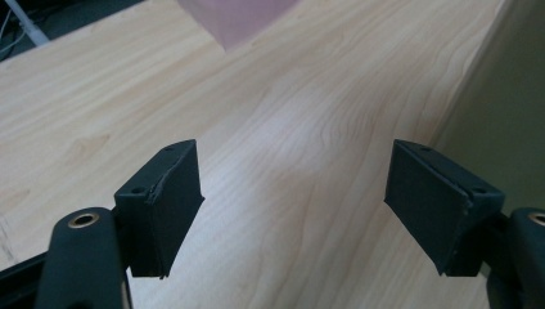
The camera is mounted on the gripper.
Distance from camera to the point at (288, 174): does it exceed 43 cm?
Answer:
no
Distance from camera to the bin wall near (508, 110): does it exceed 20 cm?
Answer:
no
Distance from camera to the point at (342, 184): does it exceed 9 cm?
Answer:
yes
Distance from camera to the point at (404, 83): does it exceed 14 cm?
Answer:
yes
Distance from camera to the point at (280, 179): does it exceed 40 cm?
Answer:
no
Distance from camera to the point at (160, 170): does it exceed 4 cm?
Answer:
yes
